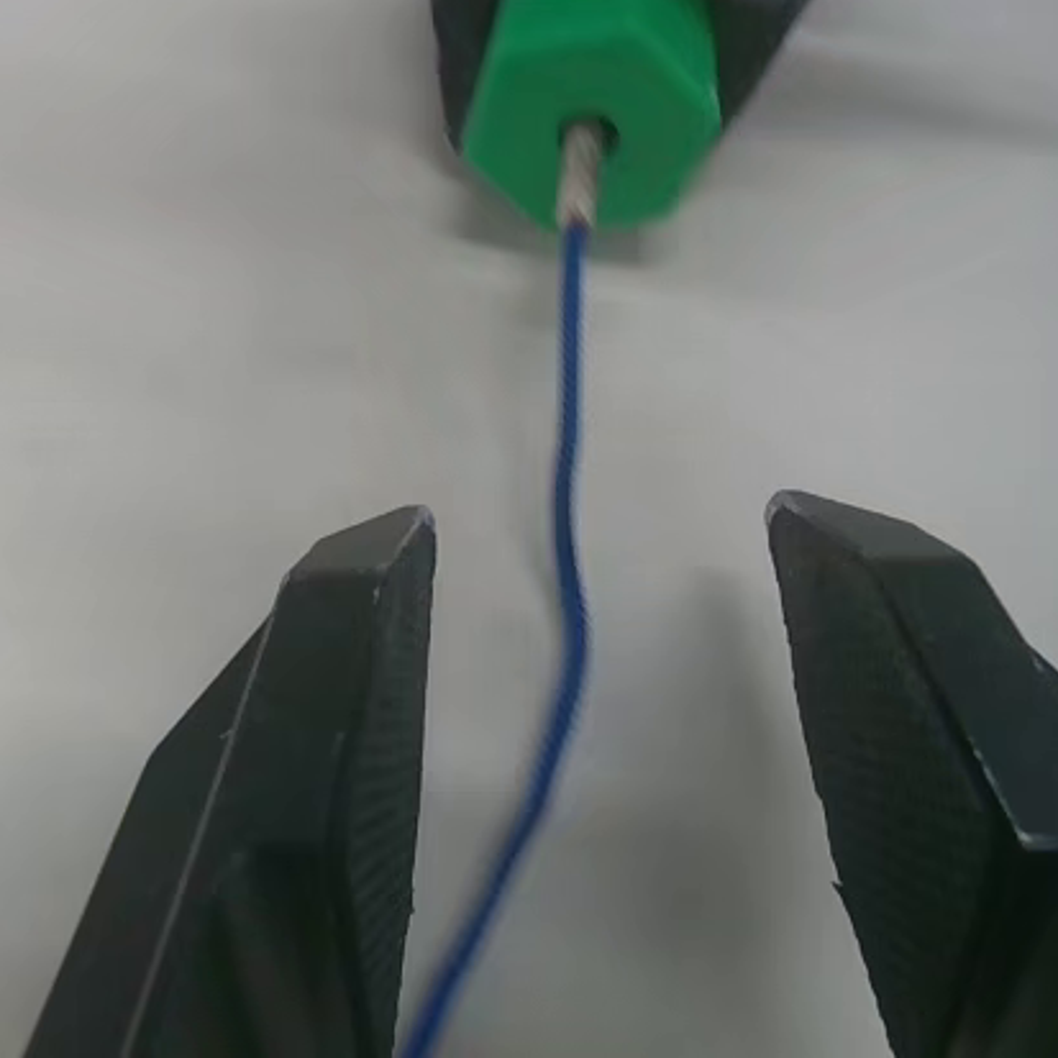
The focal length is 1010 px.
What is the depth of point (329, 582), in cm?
7.4
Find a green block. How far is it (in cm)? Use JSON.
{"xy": [603, 34], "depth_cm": 11.8}
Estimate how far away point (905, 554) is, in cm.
7.5
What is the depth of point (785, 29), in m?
0.13
